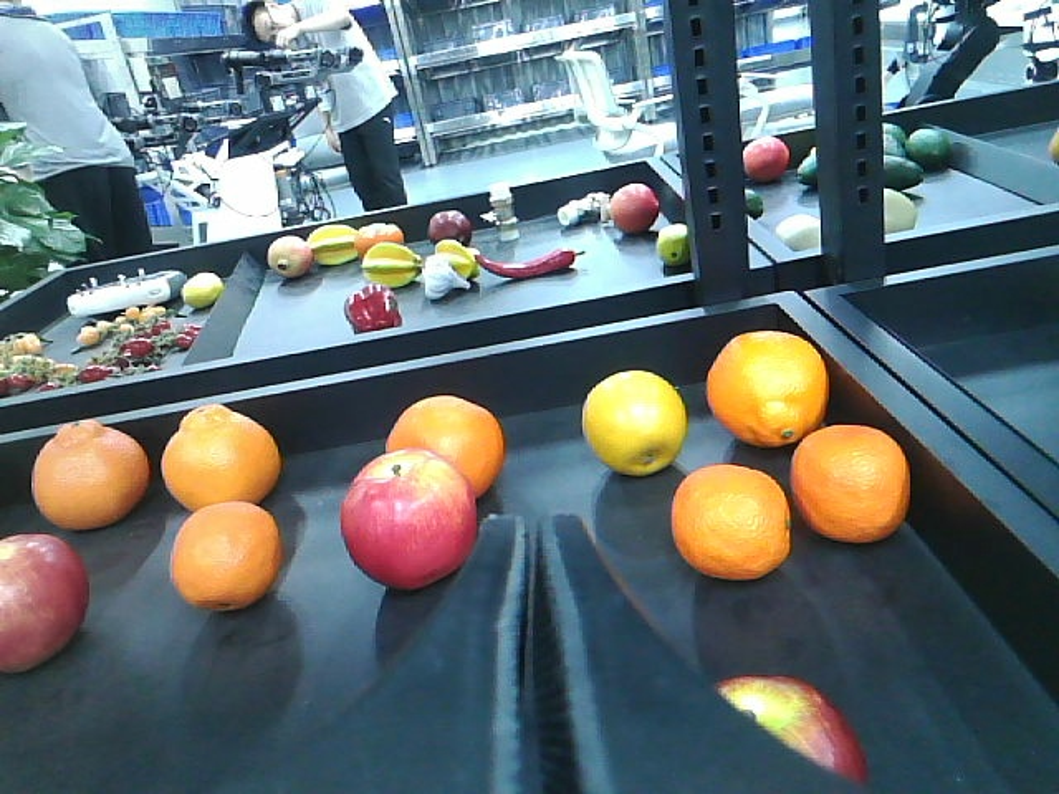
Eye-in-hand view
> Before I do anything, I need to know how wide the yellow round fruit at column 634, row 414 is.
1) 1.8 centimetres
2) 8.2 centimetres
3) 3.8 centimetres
2)
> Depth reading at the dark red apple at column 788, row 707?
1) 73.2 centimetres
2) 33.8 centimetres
2)
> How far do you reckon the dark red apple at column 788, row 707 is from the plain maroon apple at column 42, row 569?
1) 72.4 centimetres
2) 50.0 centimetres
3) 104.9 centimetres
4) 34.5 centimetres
2)
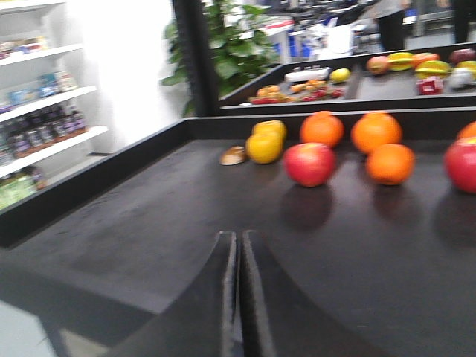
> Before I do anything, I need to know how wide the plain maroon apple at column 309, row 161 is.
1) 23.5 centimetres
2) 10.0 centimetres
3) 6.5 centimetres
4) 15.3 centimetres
2)
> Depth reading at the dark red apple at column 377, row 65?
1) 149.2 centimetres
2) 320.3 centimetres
1)
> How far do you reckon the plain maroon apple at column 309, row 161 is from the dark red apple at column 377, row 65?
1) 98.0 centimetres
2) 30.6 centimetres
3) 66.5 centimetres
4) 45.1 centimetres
1)
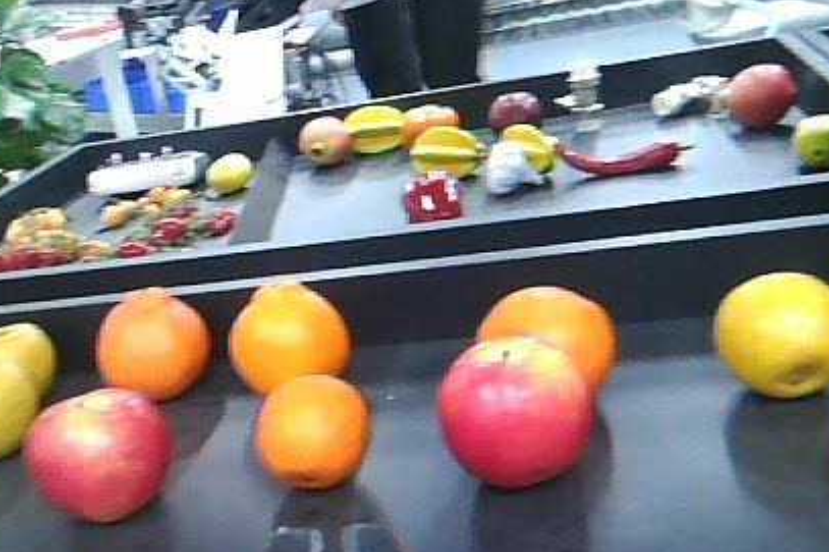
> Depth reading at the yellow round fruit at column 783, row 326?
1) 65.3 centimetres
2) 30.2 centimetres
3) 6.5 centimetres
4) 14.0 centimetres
1)
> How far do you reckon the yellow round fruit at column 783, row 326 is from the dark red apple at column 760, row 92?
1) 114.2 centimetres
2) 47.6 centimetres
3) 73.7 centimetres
3)
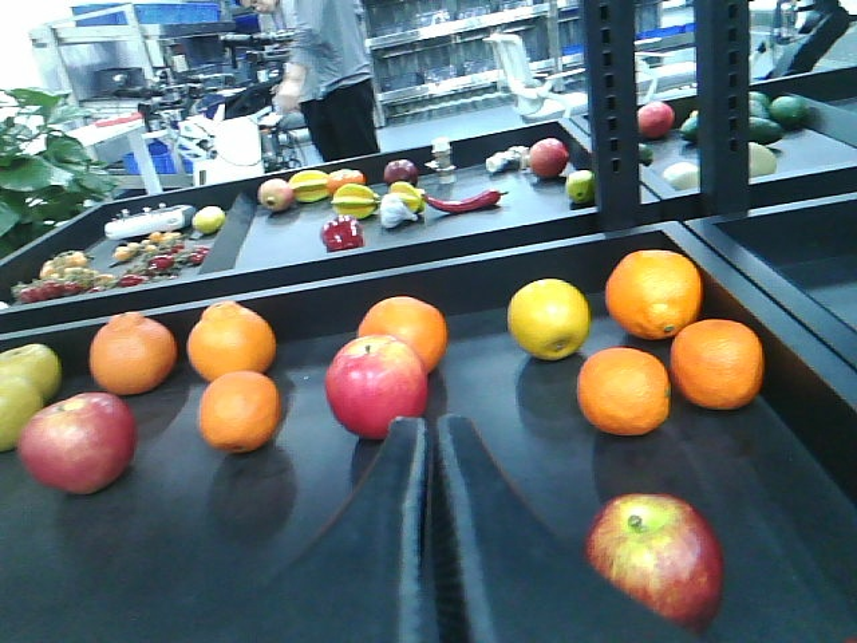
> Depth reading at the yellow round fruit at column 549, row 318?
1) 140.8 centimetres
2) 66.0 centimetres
2)
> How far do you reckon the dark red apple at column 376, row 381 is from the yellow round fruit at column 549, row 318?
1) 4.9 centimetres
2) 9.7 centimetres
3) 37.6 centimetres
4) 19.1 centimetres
4)
